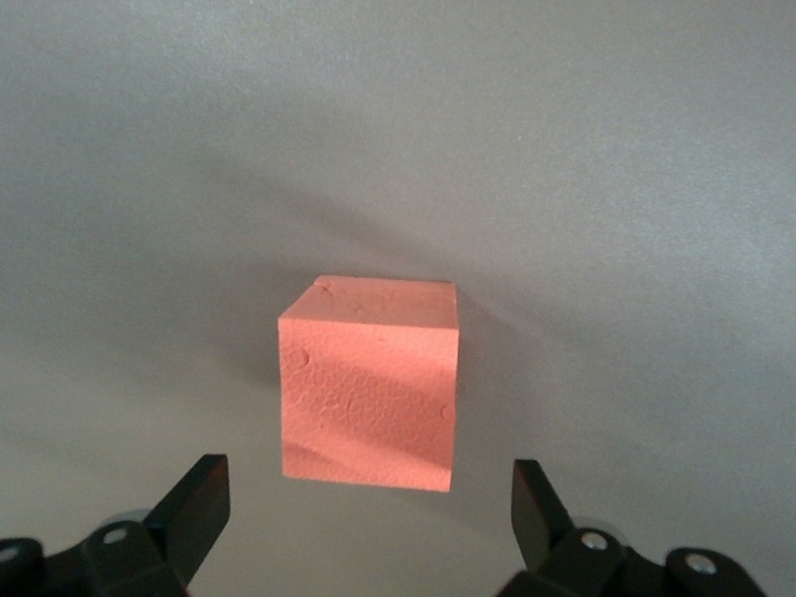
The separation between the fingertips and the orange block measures 38 mm.
